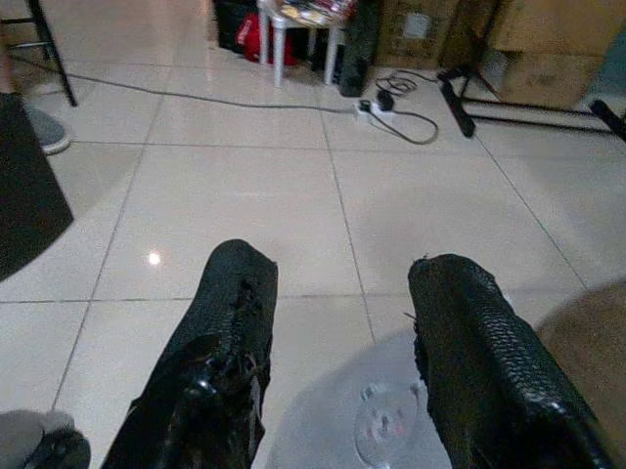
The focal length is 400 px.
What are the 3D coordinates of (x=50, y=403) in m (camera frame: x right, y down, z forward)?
(-0.445, 0.293, 0.675)

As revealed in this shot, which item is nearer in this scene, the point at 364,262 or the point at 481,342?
the point at 481,342

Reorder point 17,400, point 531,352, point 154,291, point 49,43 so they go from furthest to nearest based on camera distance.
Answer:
point 49,43
point 154,291
point 17,400
point 531,352

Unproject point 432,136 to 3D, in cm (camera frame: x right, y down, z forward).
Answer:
(40.2, -31.7, 134.5)

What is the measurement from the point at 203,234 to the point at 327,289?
1.068 feet

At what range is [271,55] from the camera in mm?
1597

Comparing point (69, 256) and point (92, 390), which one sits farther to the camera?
point (69, 256)

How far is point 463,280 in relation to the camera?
7.9 cm

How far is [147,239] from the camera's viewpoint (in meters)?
0.932

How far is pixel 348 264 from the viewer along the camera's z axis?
0.927 m

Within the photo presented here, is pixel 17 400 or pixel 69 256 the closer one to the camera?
pixel 17 400

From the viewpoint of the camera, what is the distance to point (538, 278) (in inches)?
36.94

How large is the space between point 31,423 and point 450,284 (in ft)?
1.295

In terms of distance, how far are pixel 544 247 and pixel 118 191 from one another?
1.104 metres

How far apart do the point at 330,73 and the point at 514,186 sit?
2.554 ft

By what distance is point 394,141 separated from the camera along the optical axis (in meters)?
1.300

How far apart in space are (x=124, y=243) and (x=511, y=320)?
0.974m

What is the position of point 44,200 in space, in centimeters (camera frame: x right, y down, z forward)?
(-59.5, -6.5, 88.0)

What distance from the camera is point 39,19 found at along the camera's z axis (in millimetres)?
1092

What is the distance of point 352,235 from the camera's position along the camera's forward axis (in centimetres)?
98.7

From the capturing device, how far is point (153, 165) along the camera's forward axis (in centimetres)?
111.6

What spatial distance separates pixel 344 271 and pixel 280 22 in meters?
0.908

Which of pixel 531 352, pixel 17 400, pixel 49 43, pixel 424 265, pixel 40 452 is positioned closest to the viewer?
pixel 531 352
